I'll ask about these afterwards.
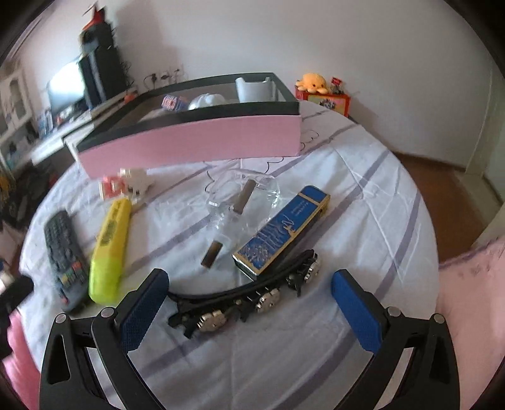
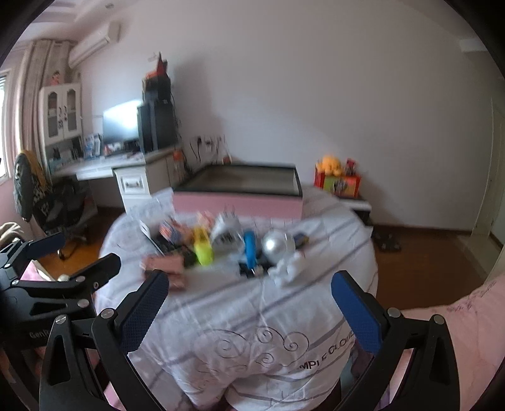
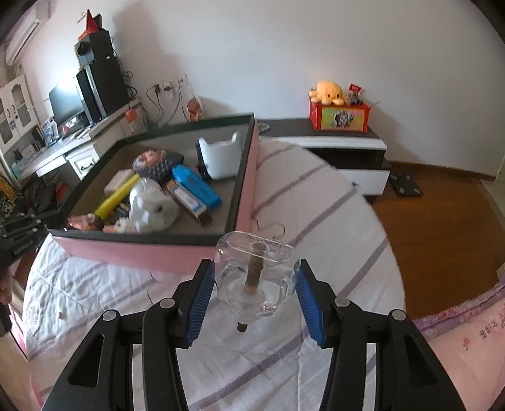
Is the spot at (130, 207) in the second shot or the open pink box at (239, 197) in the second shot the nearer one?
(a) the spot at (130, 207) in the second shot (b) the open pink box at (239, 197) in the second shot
b
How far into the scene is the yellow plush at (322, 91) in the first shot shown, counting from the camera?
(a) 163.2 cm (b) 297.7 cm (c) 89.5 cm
c
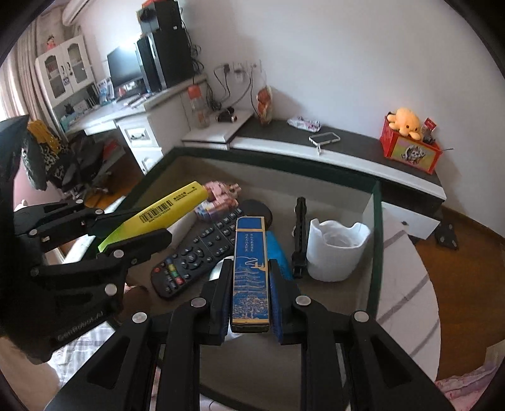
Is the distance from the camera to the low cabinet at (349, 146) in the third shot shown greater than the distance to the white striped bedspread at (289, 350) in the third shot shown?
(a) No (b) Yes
b
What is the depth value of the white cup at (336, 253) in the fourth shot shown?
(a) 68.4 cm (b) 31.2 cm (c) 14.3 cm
c
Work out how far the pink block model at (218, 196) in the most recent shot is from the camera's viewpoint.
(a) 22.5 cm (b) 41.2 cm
a
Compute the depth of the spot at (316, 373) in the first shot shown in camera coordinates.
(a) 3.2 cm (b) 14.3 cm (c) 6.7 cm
c
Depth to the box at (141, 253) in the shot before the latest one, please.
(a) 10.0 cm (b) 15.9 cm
b
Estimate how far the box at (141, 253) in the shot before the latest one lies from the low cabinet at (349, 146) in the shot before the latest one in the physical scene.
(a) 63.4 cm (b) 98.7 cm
b
